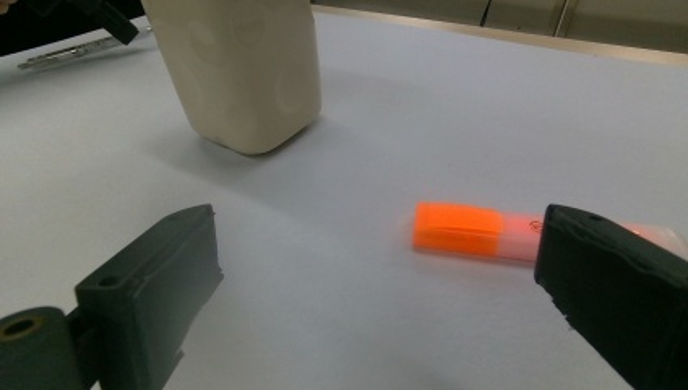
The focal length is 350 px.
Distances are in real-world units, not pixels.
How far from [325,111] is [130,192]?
0.151 metres

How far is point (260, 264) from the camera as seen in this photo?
0.175 meters

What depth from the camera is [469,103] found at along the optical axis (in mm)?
282

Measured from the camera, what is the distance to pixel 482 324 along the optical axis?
0.479ft

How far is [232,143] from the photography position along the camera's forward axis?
0.763 ft

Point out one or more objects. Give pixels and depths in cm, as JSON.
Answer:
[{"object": "highlighter", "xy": [487, 233], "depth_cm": 16.4}]

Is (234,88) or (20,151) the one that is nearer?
(234,88)

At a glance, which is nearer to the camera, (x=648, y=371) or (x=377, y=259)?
(x=648, y=371)

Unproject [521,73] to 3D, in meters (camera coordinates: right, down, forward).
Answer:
(0.162, -0.110, 0.316)

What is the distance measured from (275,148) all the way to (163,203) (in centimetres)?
8.1

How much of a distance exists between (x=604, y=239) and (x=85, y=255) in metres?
0.222

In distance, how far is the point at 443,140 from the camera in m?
0.244

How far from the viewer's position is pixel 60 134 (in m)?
0.280

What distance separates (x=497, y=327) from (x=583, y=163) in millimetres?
137

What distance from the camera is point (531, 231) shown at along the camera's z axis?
163 mm

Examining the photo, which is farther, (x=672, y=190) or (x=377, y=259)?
(x=672, y=190)

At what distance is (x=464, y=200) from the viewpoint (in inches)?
7.88

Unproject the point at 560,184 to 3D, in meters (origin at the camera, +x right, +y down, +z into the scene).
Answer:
(0.128, -0.007, 0.206)
